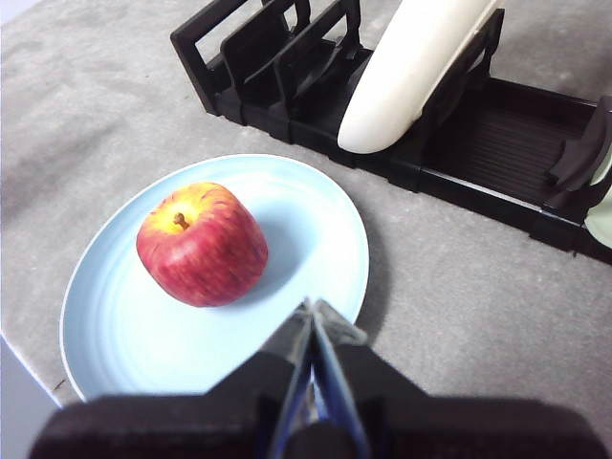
(1) If the plate at pixel 130,339 were pushed a little toward the right edge of the frame, would it get farther from the centre?
Solution: no
(2) Trimming one side off the image so that the apple stays in, which side goes, the right or left?
Solution: right
(3) Within the frame, could more equal-width items be lined up side by side to the right of the apple than to its left?
Solution: yes
